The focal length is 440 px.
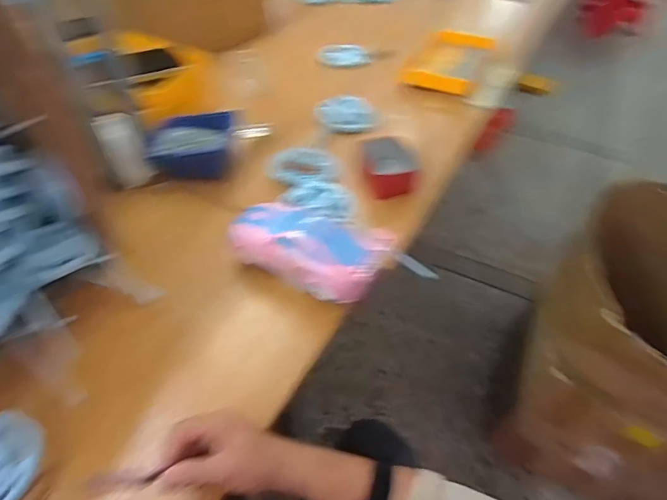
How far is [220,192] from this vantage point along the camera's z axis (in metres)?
0.710

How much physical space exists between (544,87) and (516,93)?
0.141 meters

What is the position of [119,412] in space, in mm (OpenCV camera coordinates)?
(-229, 174, 460)

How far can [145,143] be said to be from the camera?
701mm

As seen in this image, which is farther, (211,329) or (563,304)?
(563,304)

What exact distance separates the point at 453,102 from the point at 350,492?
0.719m

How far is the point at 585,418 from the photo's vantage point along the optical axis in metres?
0.894

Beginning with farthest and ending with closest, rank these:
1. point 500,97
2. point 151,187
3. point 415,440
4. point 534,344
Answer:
point 500,97 > point 415,440 > point 534,344 > point 151,187

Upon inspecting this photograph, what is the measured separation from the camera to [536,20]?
196.2 centimetres

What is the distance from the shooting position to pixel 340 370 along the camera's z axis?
124.8cm

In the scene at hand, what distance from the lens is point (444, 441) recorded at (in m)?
1.180

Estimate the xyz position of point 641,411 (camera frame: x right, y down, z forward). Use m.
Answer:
(0.539, 0.284, 0.800)

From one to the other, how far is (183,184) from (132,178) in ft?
0.263

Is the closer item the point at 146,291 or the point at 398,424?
the point at 146,291

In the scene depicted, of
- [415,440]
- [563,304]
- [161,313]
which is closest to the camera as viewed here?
[161,313]

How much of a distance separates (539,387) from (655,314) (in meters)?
0.506

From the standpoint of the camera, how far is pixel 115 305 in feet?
1.730

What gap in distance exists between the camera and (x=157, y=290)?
0.553 metres

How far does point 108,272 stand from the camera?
0.553 m

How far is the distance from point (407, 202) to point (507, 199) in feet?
4.166

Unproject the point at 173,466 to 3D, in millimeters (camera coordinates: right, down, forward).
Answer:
(-135, 182, 365)

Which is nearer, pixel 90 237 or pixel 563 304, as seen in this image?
pixel 90 237

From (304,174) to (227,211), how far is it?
13.5 centimetres
